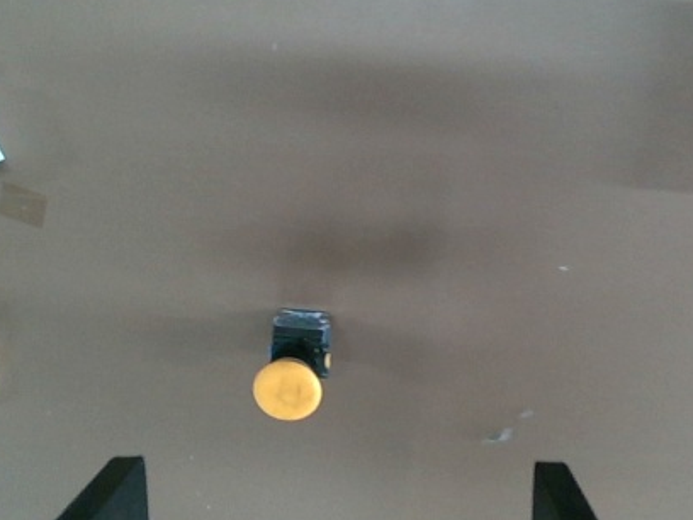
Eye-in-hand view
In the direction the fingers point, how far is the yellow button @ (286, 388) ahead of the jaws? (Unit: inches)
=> 8.2
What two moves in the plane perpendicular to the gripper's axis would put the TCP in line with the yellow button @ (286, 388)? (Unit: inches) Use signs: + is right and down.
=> [-1.8, 2.0]
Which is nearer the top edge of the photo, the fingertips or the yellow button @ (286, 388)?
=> the yellow button @ (286, 388)
